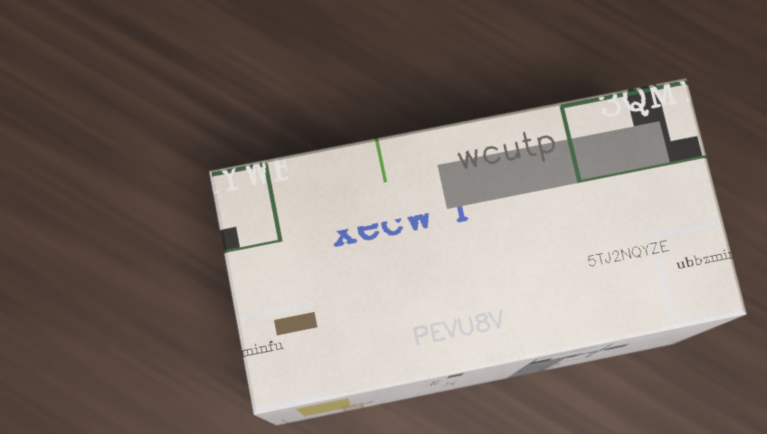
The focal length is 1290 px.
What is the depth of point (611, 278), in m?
0.31
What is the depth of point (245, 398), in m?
0.38
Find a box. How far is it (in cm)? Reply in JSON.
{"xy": [474, 251], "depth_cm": 31.0}
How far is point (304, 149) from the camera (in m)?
0.40
